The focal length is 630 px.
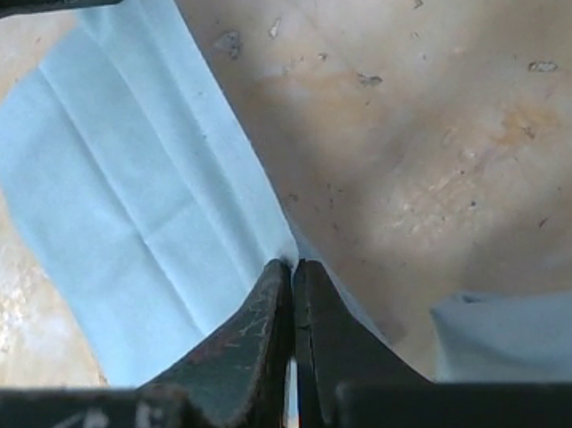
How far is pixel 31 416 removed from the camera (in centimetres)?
3.4

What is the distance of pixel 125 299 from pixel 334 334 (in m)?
0.112

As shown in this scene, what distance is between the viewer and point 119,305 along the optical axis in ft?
0.642

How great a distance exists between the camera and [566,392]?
3.4 cm

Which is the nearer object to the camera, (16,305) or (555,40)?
(555,40)

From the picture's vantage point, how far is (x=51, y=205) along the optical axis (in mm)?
204

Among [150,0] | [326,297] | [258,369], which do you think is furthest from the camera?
[150,0]

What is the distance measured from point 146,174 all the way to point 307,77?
0.190 feet

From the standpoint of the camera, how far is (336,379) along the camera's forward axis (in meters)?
0.080

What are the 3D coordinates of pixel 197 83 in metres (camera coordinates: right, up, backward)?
(-0.023, 0.034, -0.164)

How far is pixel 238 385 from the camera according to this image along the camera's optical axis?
0.257ft

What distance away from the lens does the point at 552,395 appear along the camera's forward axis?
0.034m

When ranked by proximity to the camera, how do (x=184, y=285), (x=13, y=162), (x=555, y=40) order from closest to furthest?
(x=555, y=40) → (x=184, y=285) → (x=13, y=162)

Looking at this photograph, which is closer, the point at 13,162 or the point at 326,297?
the point at 326,297

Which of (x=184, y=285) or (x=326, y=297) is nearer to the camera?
(x=326, y=297)

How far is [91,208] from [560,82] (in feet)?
0.458

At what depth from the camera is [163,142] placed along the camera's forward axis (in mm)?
181

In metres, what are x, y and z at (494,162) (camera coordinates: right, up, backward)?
(0.051, 0.013, -0.150)

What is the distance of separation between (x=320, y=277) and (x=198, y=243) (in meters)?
0.062

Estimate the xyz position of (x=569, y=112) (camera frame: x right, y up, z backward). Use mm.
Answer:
(67, 24, -143)

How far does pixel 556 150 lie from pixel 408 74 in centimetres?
4.1

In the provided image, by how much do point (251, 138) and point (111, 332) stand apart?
0.076 meters

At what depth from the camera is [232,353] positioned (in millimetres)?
90
